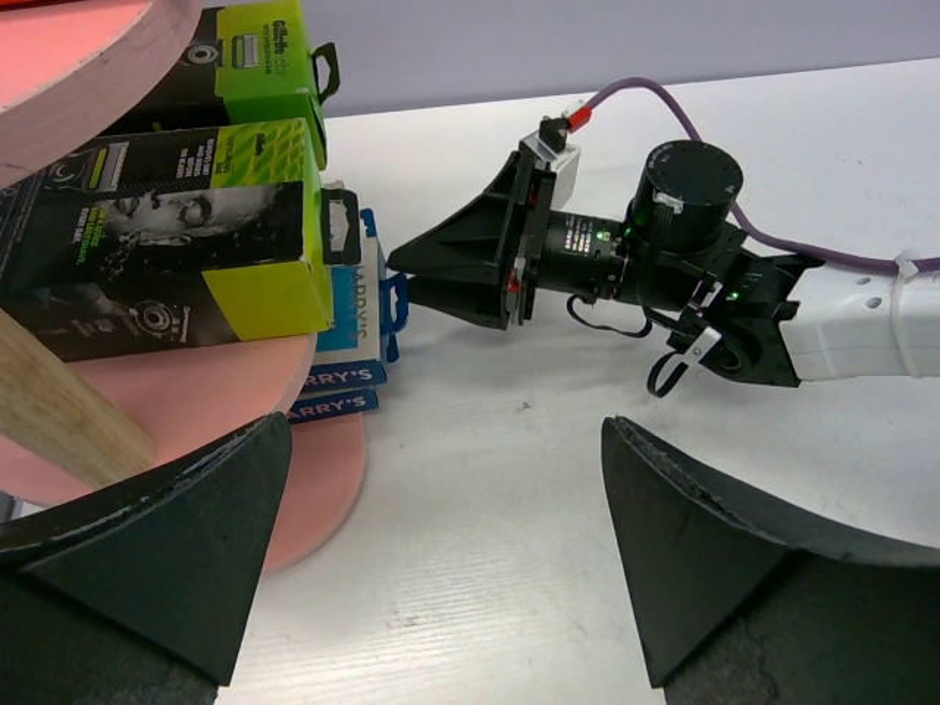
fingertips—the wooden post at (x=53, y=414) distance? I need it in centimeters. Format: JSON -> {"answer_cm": 14.3}
